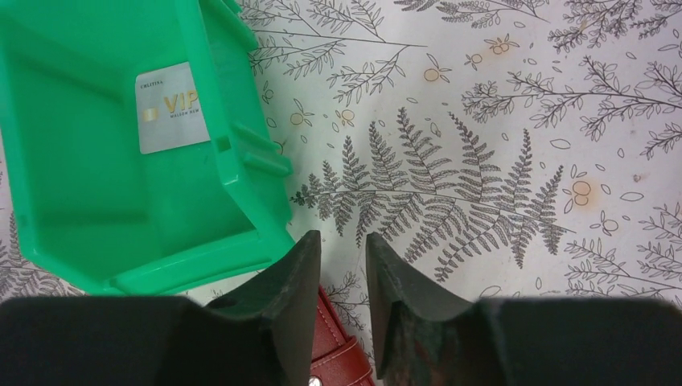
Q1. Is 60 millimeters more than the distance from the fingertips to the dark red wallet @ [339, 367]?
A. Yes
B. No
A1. B.

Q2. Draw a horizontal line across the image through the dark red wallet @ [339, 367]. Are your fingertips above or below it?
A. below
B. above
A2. B.

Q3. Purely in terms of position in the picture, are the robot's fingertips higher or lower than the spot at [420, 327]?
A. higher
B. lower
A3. A.

